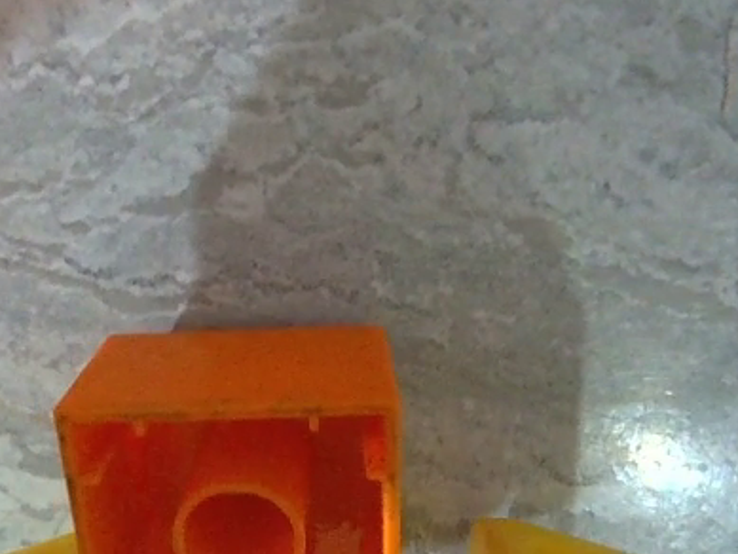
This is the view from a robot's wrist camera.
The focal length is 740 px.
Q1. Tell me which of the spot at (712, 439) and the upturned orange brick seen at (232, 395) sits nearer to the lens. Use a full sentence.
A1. Weighing the spot at (712, 439) against the upturned orange brick seen at (232, 395) for camera distance, the nearer is the upturned orange brick seen at (232, 395).

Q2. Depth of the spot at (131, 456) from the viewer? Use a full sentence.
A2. The estimated depth of the spot at (131, 456) from the camera is 7.6 centimeters.

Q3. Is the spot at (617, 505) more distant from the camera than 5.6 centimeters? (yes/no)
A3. yes

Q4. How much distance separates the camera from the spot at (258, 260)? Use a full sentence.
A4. Looking through the camera, the spot at (258, 260) is about 8.6 centimeters away.

